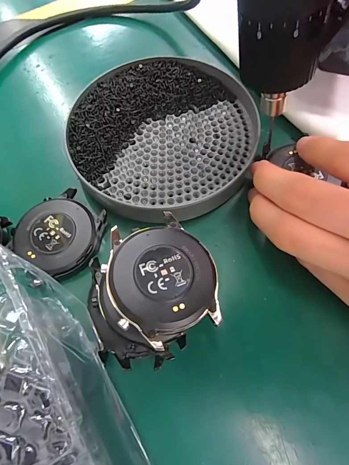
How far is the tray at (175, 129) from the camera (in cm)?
18.6
